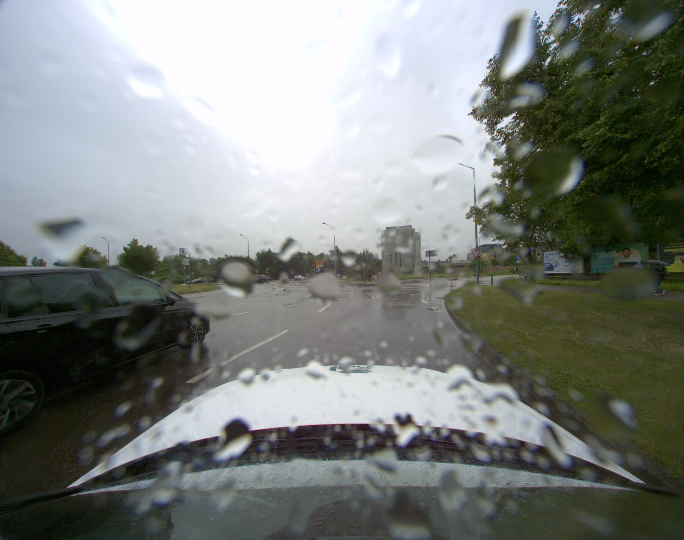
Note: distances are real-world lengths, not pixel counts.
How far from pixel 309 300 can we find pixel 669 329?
11688 mm

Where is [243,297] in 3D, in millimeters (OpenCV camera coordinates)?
(-5873, 1650, 14545)

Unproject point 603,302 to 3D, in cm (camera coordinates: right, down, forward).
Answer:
(1083, 140, 1080)

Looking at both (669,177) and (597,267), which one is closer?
(669,177)

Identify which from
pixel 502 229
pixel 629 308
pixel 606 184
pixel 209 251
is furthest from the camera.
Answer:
pixel 209 251

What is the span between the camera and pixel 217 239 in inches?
797

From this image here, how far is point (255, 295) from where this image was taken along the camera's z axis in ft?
53.4

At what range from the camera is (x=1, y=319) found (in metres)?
2.36

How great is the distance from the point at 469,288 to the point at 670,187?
15076 millimetres

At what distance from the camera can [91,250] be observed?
59.9 metres

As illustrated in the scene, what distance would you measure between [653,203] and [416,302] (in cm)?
852

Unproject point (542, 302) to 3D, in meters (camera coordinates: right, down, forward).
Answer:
(8.48, 1.46, 11.11)

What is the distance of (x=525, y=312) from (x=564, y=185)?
409 centimetres

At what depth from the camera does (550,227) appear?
13509 mm

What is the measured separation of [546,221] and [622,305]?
4547 millimetres

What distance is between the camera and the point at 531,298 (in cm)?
1258

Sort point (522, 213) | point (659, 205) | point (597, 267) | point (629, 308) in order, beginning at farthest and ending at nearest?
1. point (597, 267)
2. point (522, 213)
3. point (629, 308)
4. point (659, 205)

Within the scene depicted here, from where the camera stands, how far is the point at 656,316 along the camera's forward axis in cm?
750

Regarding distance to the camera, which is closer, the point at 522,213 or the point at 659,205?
the point at 659,205

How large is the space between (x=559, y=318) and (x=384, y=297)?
20874mm

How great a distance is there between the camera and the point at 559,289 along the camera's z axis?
687 inches

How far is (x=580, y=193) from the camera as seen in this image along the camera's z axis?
5082mm

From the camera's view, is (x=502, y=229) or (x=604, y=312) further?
(x=502, y=229)
